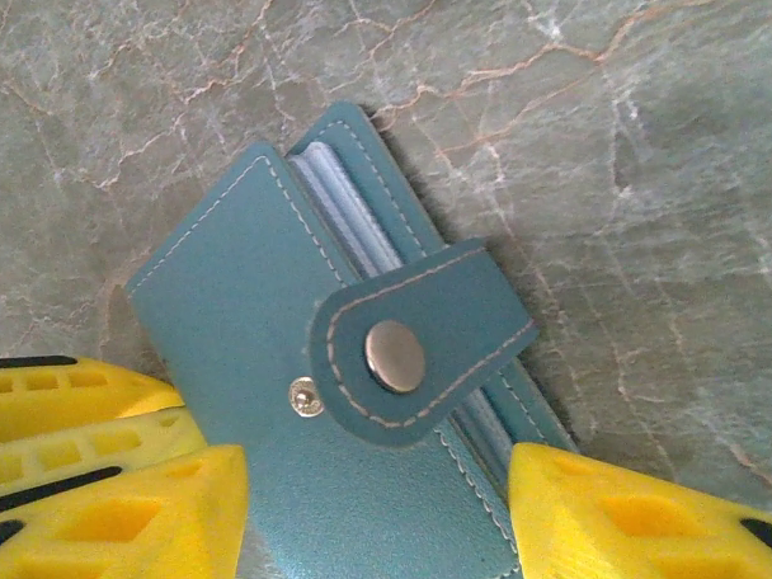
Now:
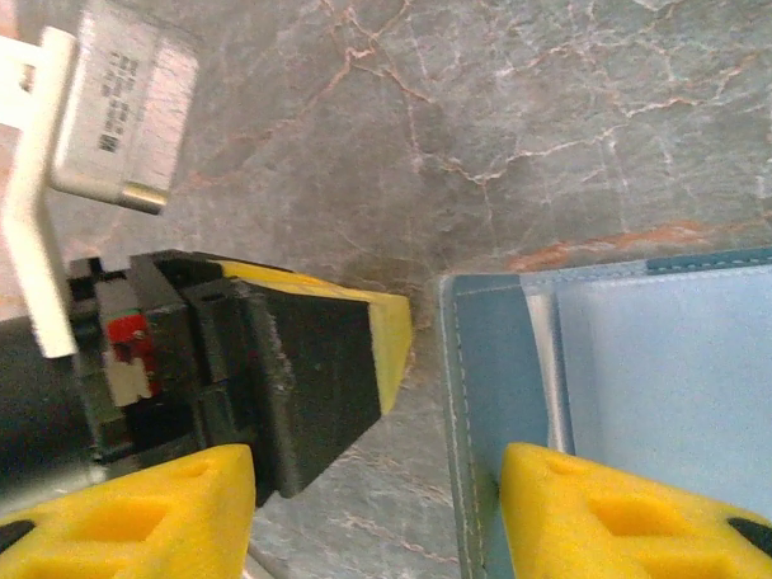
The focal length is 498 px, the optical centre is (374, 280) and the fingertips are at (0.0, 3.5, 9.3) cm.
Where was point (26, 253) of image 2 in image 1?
out of view
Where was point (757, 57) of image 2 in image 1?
[250, 34]
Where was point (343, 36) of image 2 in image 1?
out of view
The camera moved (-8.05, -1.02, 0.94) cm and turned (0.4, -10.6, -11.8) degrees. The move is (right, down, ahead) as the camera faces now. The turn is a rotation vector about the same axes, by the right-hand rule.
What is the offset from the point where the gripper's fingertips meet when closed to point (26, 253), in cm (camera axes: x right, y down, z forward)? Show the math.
Same point in image 1: out of view, so can't triangulate
Estimated depth ≈ 9.9 cm
Right of the camera = (x - centre x) * depth / focal length = (26 - 374) * 9.9 / 498 = -6.9 cm
Down from the camera = (y - centre y) * depth / focal length = (253 - 280) * 9.9 / 498 = -0.5 cm
Offset = (right, down, depth) - fingertips = (-6.9, -0.5, 9.9) - (0.0, 3.5, 9.3) = (-6.9, -4.0, 0.6) cm
Between the fingers? no
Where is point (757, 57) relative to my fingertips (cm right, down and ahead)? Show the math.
Same point in image 1: (250, 34)
Lens distortion: small
Corrected for the turn = (250, 34) rotated by (-0.4, 10.6, 11.8) degrees = (395, 33)
Parallax in x = 395 - 757 = -362 px
Pixels from centre = 395 - 374 = 21 px
Depth = (focal length * move right - pixels from centre * move ahead) / parallax = (498 * (-8.05) - 21 * 0.94) / (-362) = (-4008.9 - 19.74) / (-362) = -4028.64 / (-362) = 11.1 cm
Right of the camera = (x - centre x) * depth / focal length = (757 - 374) * 11.1 / 498 = 8.5 cm
Down from the camera = (y - centre y) * depth / focal length = (57 - 280) * 11.1 / 498 = -5.0 cm
Offset = (right, down, depth) - fingertips = (8.5, -5.0, 11.1) - (0.0, 3.5, 9.3) = (8.5, -8.5, 1.8) cm
Between the fingers? no
